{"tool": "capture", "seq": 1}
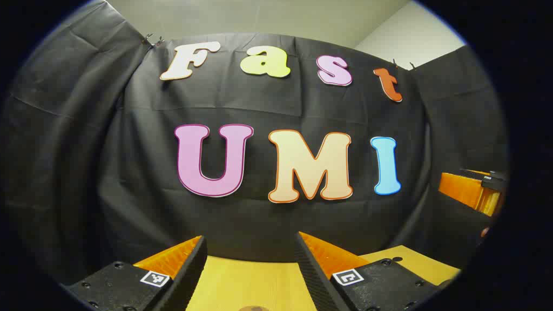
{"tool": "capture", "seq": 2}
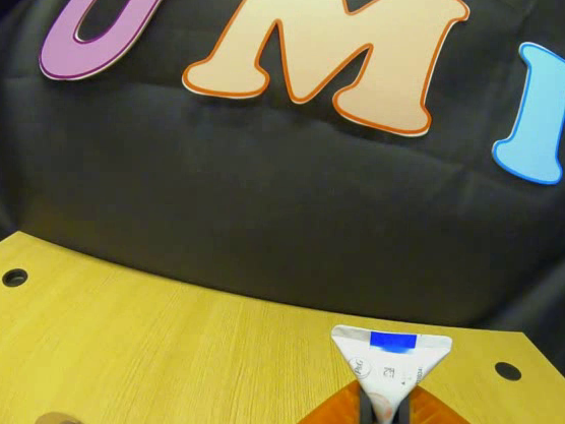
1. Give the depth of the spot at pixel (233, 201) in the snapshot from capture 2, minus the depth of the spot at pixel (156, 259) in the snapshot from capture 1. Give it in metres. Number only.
0.405
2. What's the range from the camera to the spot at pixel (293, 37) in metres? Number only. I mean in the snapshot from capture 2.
0.391
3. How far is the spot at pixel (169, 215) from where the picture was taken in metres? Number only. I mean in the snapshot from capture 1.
0.554
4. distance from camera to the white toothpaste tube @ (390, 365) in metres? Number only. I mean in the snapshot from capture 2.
0.113
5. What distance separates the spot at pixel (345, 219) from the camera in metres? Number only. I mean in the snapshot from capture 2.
0.476
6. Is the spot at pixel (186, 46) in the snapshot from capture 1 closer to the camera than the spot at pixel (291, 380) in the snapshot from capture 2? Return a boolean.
false
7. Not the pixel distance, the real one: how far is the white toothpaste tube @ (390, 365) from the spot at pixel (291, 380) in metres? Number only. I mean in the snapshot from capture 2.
0.313
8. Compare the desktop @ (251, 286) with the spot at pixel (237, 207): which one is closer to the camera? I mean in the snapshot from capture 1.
desktop @ (251, 286)
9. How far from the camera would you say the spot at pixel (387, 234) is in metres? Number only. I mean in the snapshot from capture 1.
0.633
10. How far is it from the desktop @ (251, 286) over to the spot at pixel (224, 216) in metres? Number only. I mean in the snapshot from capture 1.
0.318
